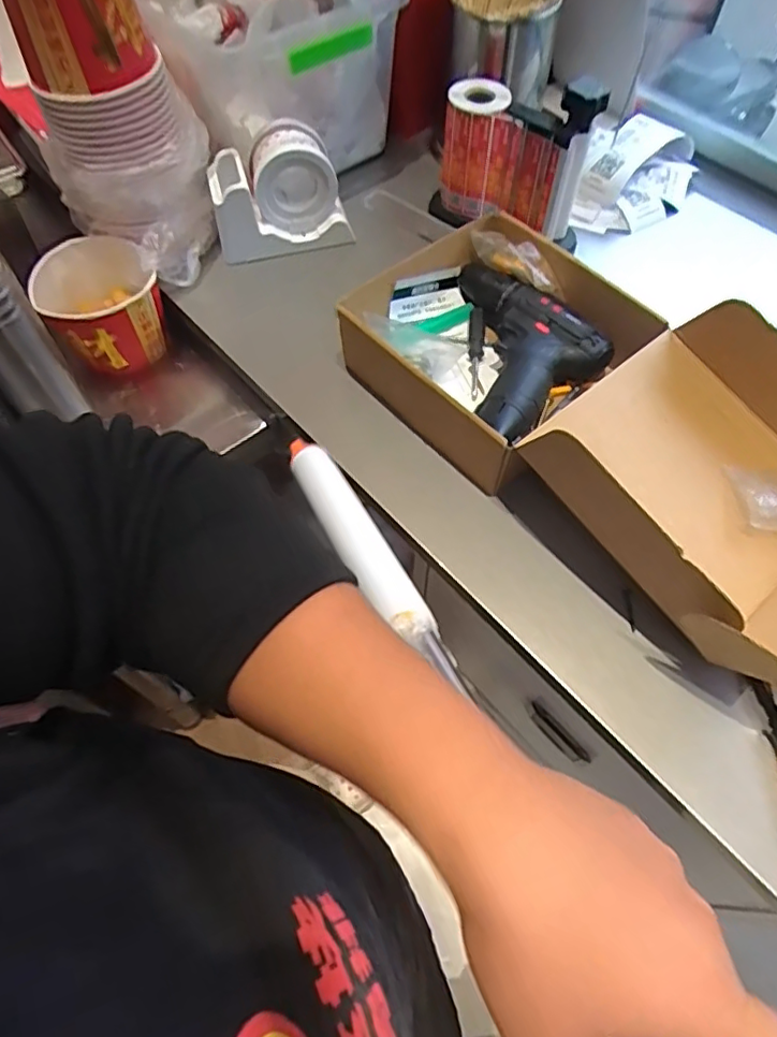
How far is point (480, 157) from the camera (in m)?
0.637
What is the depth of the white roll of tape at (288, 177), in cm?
67.5
